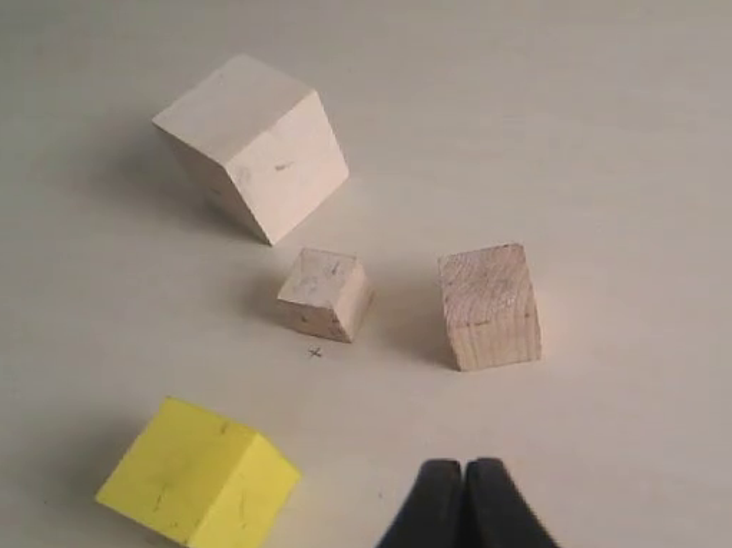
select one, left or right: which side of the yellow cube at column 201, row 478 is the tiny wood cube at column 324, row 296 on in the picture?
1. left
2. right
2
Image-space vertical direction of the tiny wood cube at column 324, row 296 relative to the yellow cube at column 201, row 478: up or down?
1. down
2. up
2
Is the 10 cm opening of the gripper too small for the yellow cube at column 201, row 478?
1. No
2. Yes
1
Would you say the tiny wood cube at column 324, row 296 is narrower than 10 cm?
1. Yes
2. No
1
